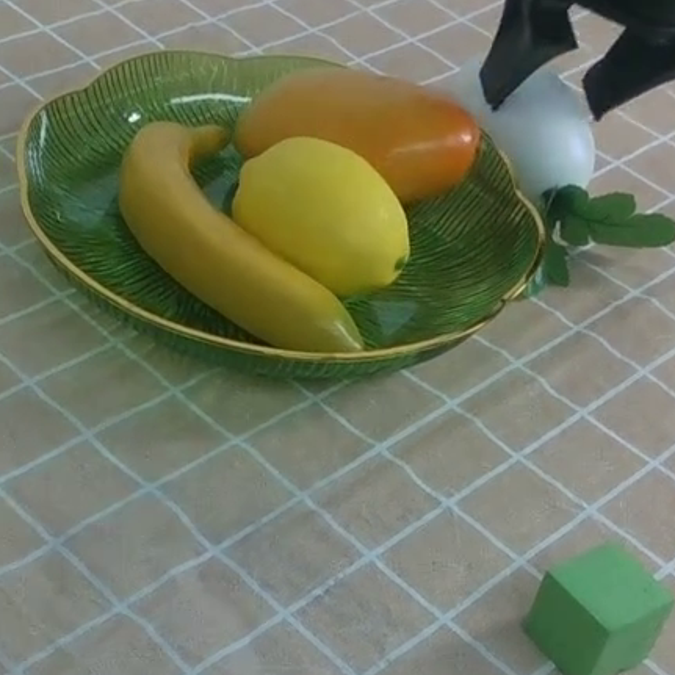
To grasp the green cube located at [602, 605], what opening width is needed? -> 5.0 centimetres
